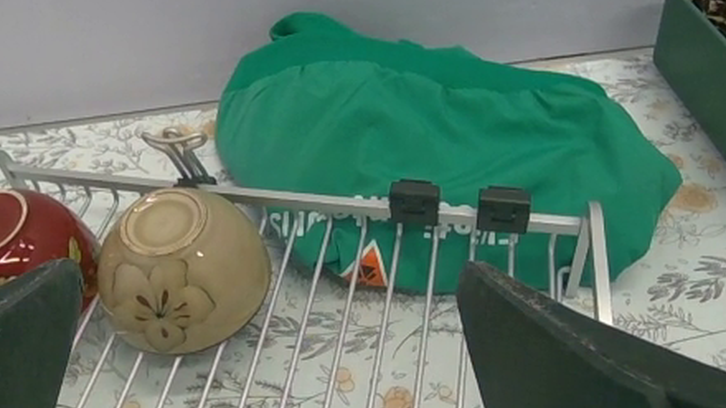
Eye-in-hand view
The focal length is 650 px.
**Question:** Where would the beige bowl at (x=182, y=276) land, bottom or top, once the image is given a quarter-turn counterclockwise? Format: JSON
**Answer:** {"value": "bottom"}

**Question:** Would lifting the beige bowl at (x=182, y=276) straight up in the picture leave it on the left side of the image? Format: JSON
**Answer:** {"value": "yes"}

